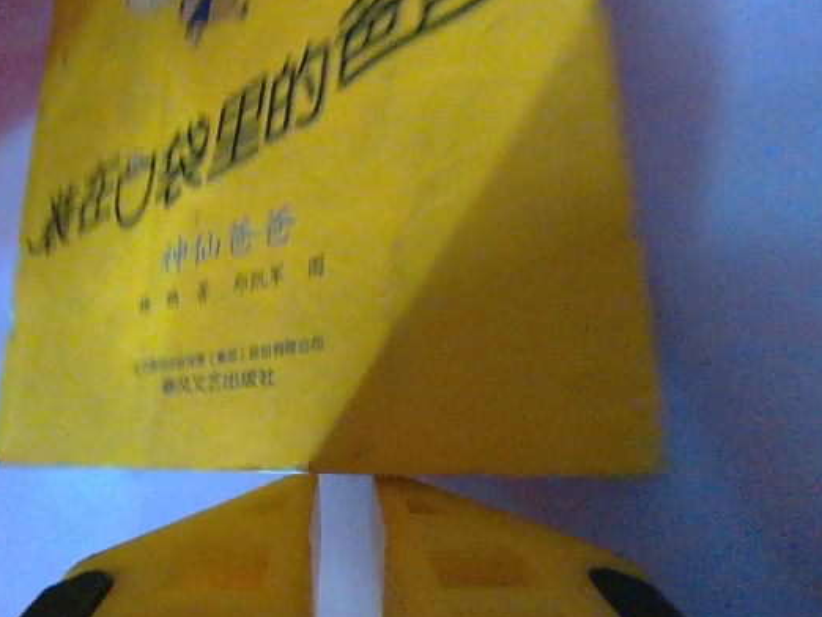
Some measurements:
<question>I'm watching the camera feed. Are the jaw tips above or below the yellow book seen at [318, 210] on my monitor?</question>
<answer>The jaw tips appear below the yellow book seen at [318, 210] in the photo.</answer>
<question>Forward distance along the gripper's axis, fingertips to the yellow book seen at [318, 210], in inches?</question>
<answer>Something like 0.9 in.</answer>
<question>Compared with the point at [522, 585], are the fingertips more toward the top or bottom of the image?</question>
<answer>The fingertips are nearer the top of the image than the point at [522, 585].</answer>
